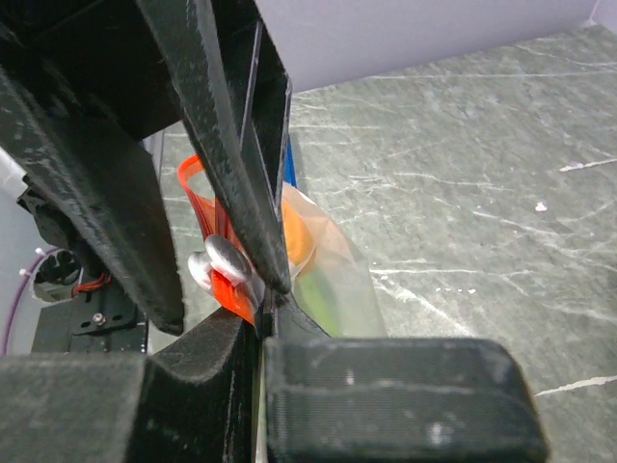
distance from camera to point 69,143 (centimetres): 9.2
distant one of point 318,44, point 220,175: point 318,44
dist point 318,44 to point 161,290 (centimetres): 61.2
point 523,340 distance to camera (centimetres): 37.2
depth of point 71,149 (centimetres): 9.1
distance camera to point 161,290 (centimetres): 10.2
